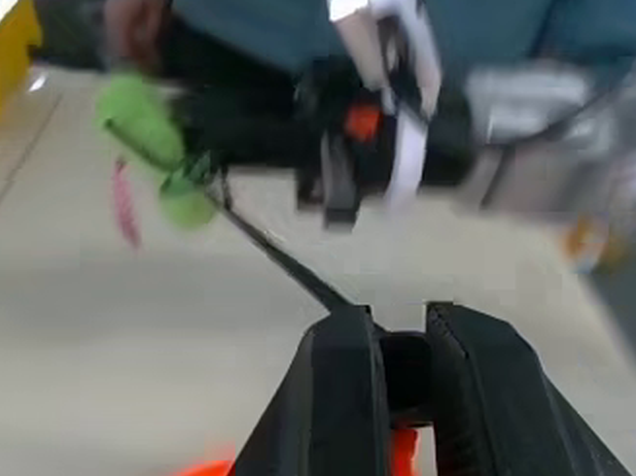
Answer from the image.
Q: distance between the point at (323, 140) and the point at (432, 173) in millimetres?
51
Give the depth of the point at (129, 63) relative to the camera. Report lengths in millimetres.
838
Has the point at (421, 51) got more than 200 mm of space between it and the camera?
yes
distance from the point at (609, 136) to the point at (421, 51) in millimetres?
92
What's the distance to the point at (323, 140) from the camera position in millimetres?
319
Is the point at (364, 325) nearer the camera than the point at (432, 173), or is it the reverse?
point at (364, 325)
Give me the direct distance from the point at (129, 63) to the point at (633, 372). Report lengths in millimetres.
642
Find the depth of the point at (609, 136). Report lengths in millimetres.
326
